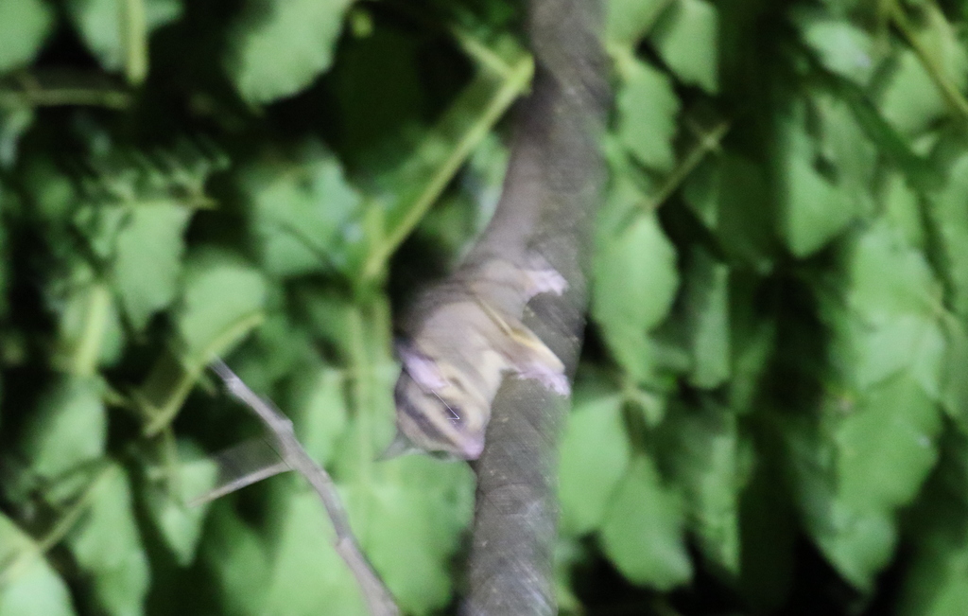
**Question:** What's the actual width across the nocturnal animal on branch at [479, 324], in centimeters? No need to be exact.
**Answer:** 7

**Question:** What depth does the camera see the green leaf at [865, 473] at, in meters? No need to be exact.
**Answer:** 0.74

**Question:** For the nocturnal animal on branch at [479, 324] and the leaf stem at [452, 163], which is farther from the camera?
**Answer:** leaf stem

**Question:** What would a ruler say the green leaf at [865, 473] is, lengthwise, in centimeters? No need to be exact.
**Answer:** 13

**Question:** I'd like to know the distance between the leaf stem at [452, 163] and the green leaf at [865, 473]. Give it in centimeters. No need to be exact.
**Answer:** 33

